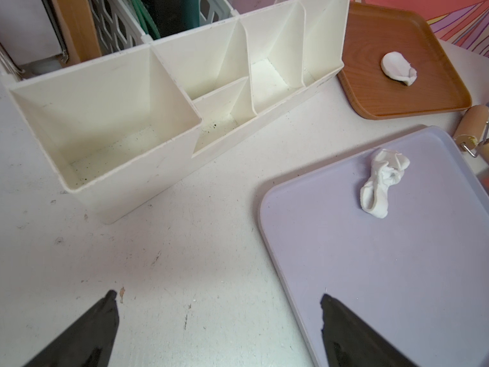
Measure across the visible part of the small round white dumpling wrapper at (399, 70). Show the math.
Real size ~ 6.6 cm
Opposite edges: (385, 54), (411, 84)
Size in pixels = sqrt((411 - 385)**2 + (84 - 54)**2) = 40 px
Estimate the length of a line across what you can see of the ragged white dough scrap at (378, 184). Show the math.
Real size ~ 9.1 cm
Opposite edges: (366, 212), (394, 150)
Size in pixels = sqrt((394 - 366)**2 + (212 - 150)**2) = 68 px
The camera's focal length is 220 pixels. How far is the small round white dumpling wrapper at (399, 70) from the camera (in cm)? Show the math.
Depth = focal length * real size / size in pixels = 220 * 6.6 / 40 = 36.3 cm
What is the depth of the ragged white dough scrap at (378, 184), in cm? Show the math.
Depth = focal length * real size / size in pixels = 220 * 9.1 / 68 = 29.4 cm
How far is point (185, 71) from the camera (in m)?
0.183
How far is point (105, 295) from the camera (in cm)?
16.9
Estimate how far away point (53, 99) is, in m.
0.126
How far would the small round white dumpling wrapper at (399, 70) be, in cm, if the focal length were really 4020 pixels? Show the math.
Depth = focal length * real size / size in pixels = 4020 * 6.6 / 40 = 663.3 cm
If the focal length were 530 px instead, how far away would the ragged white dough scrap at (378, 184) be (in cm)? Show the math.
Depth = focal length * real size / size in pixels = 530 * 9.1 / 68 = 70.9 cm
